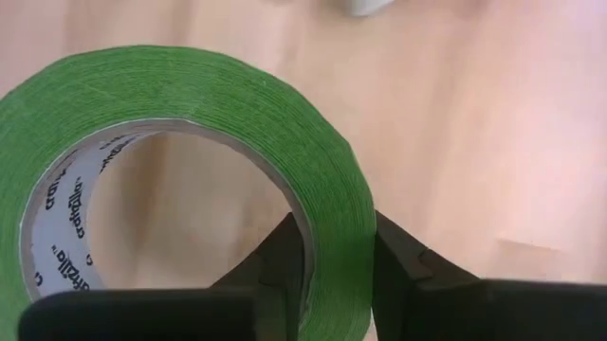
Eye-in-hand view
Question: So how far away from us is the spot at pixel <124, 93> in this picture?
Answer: ~3.0 inches

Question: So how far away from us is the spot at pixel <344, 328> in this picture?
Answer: ~3.4 inches

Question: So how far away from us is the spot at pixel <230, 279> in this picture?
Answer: ~2.4 inches

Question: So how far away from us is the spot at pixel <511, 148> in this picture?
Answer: ~6.5 inches

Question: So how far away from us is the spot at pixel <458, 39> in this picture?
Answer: ~6.0 inches

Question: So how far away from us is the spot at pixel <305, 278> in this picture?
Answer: ~3.3 inches

